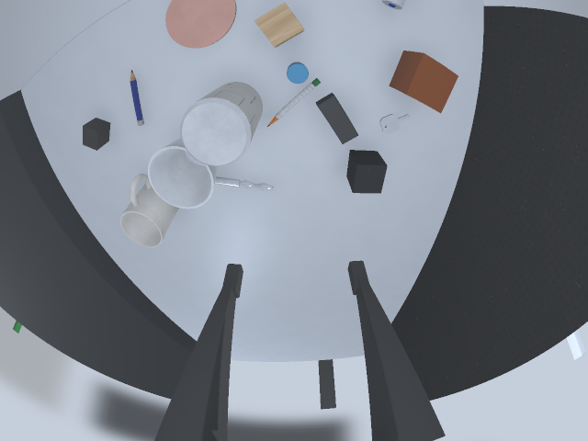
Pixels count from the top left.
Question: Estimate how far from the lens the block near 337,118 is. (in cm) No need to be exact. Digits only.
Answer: 28

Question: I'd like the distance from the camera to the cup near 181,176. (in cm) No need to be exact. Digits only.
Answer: 31

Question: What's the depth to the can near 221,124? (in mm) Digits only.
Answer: 197

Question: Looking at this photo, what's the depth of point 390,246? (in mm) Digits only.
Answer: 478

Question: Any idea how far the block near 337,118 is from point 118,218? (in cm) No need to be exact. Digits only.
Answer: 48

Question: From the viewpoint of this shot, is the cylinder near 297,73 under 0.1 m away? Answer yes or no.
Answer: no

